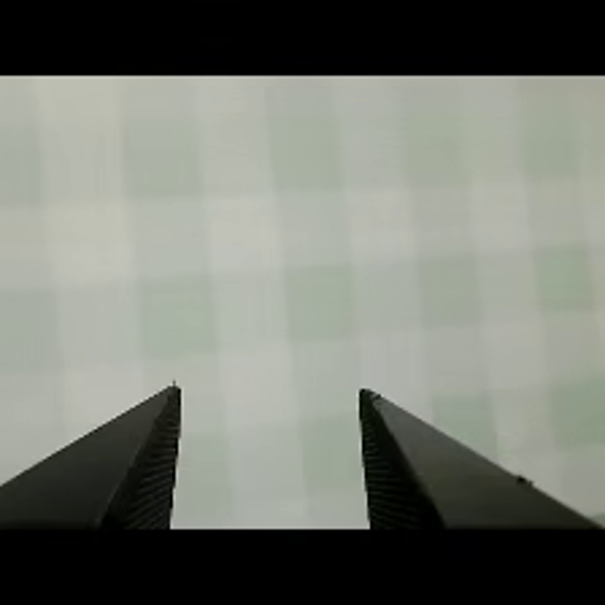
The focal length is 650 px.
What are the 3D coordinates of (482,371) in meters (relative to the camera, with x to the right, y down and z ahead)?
(0.114, 0.033, 0.370)

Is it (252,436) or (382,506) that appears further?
(252,436)

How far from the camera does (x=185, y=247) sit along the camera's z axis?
332mm

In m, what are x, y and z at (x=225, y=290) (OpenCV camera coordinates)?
(-0.029, -0.012, 0.337)

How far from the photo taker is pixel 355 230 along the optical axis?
355 millimetres

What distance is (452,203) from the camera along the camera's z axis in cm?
36.9

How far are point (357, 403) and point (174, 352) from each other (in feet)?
0.34

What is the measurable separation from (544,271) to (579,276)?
2.4 centimetres

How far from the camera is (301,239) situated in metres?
0.35

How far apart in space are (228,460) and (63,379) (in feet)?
0.30

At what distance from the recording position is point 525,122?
382mm

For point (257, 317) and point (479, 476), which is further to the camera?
point (257, 317)

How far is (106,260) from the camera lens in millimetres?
323

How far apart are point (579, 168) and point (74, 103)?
29.0cm

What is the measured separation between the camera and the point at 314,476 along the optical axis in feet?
1.12

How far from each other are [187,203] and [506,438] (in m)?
0.22

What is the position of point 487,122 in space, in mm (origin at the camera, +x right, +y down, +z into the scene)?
(119, -110, 376)

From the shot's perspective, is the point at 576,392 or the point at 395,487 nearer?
the point at 395,487

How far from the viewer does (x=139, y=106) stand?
0.33 meters

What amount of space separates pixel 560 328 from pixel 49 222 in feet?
0.95

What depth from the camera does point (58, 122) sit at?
1.046ft
